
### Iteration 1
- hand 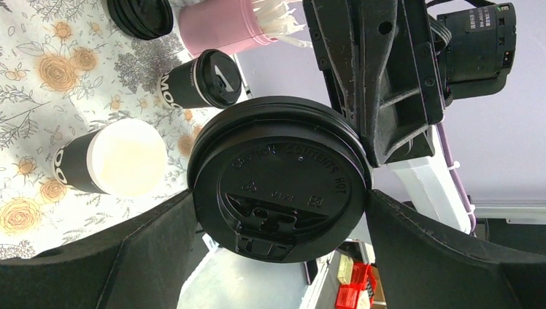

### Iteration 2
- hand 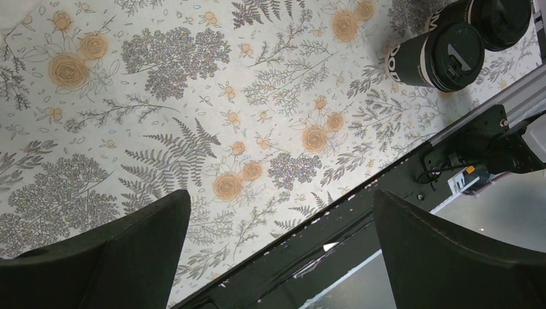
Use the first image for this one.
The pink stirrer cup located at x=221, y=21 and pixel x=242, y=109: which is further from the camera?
the pink stirrer cup located at x=221, y=21
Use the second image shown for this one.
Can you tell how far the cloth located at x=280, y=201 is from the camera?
47.8 cm
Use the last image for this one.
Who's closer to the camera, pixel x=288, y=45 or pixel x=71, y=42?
pixel x=71, y=42
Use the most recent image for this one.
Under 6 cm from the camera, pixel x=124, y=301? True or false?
false
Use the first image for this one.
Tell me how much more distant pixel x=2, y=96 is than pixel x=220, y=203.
19.9 cm
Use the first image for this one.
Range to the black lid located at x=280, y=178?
13.5 cm
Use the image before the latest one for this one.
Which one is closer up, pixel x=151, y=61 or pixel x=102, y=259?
pixel x=102, y=259
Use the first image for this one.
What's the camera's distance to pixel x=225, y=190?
14.1 cm
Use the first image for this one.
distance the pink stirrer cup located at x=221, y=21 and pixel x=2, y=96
31.8 cm
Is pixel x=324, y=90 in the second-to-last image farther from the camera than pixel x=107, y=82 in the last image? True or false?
true
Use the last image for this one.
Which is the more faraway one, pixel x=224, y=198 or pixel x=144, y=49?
pixel x=224, y=198
